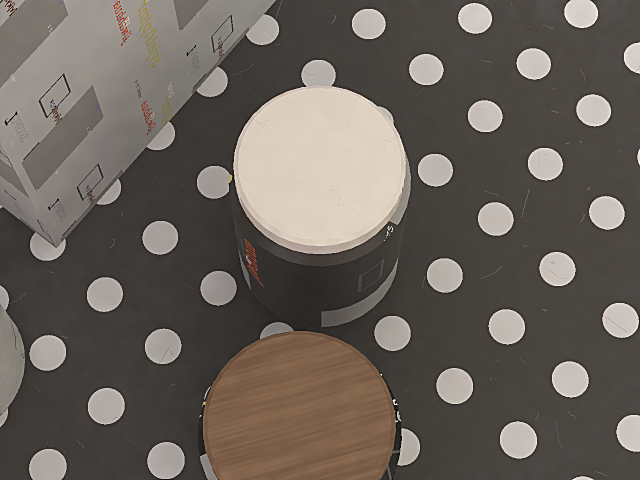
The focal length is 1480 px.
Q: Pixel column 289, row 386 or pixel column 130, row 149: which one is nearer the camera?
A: Pixel column 289, row 386.
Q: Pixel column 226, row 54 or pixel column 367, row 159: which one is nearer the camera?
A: Pixel column 367, row 159.
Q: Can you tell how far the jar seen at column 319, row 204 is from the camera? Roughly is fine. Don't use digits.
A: Sixty-three centimetres.
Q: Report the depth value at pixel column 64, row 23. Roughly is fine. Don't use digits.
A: Sixty centimetres.
